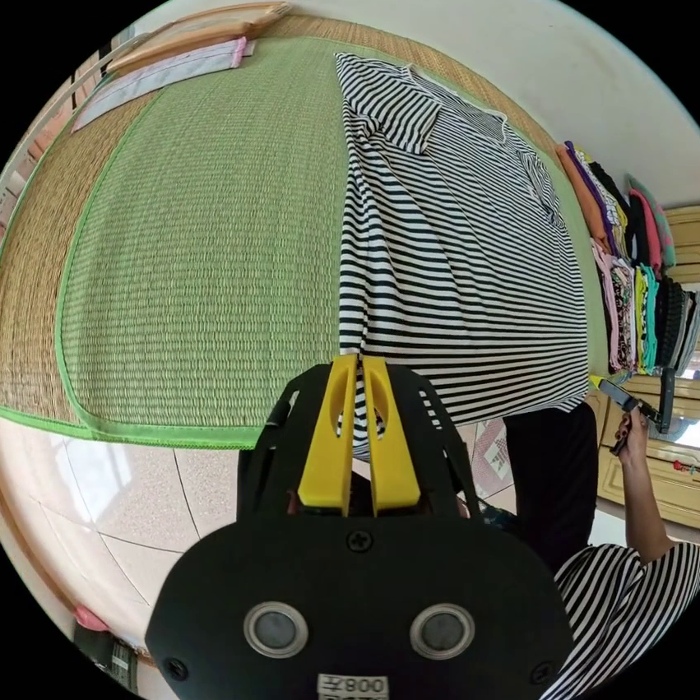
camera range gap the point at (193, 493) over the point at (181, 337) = 53.5cm
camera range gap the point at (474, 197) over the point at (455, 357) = 5.2cm
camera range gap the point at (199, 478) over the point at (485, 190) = 42.0cm
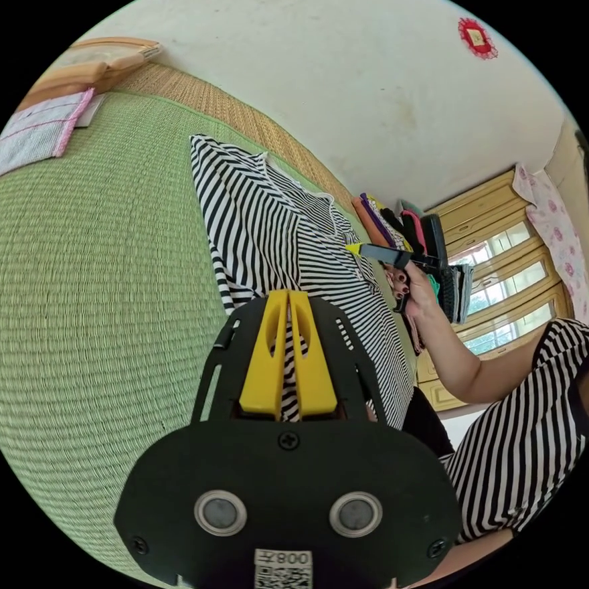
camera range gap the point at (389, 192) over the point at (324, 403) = 117.7cm
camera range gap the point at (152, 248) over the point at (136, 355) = 3.8cm
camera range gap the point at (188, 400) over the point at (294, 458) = 8.9cm
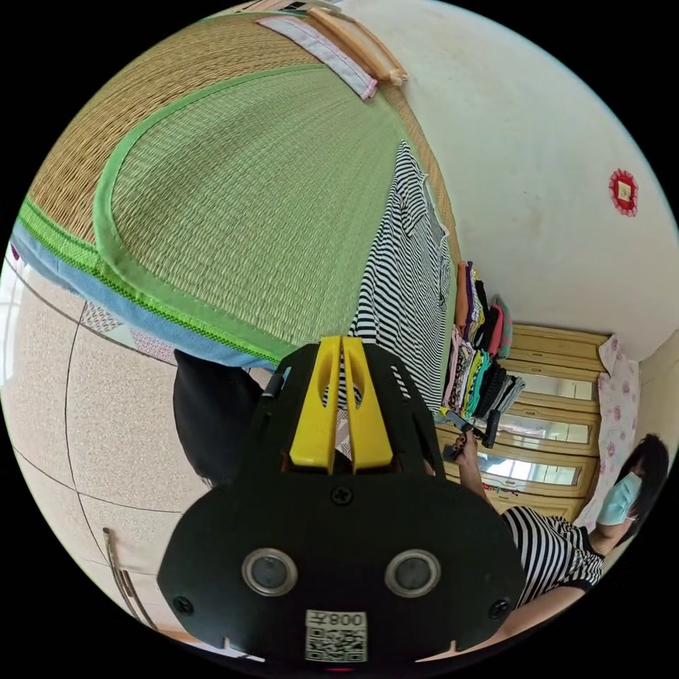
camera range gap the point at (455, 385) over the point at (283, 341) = 85.4cm
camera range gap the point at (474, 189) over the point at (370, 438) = 67.6cm
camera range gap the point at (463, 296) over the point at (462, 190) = 30.4cm
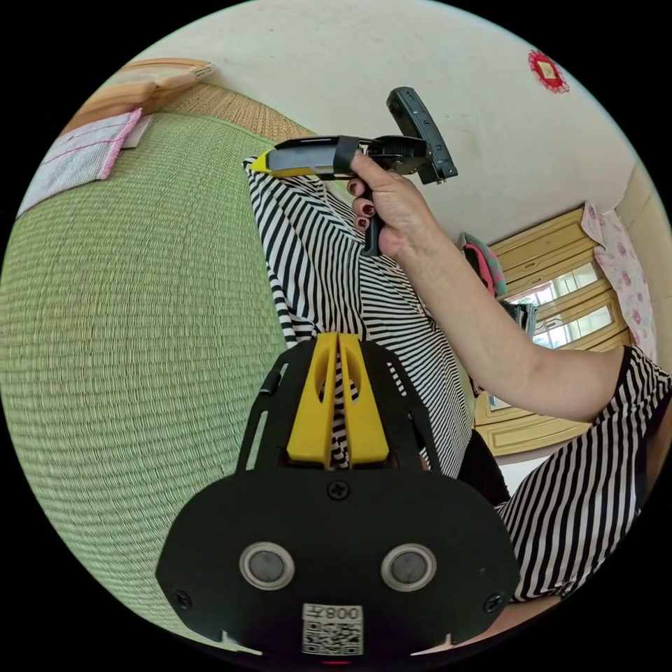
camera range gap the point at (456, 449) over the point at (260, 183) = 26.6cm
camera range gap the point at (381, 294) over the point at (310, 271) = 15.1cm
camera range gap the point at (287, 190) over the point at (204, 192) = 9.6cm
